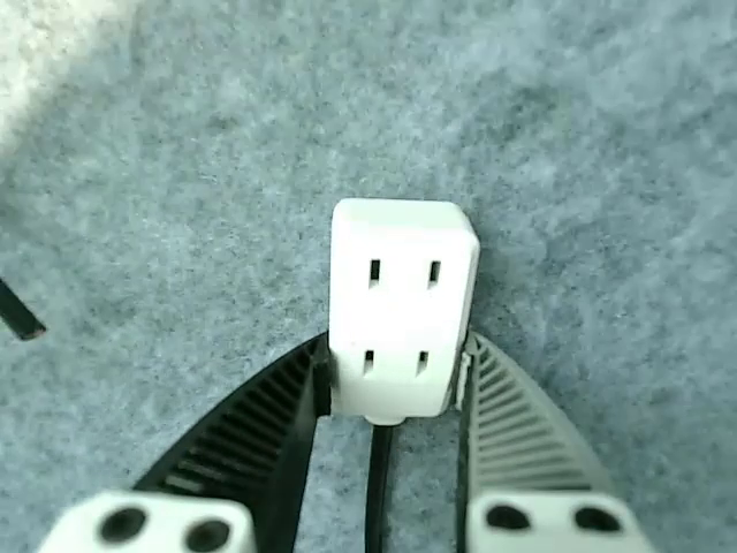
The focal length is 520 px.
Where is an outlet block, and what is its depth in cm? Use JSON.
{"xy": [403, 302], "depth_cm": 11.0}
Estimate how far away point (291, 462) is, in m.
0.096
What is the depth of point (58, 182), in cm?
12.3
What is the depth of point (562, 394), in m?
0.136
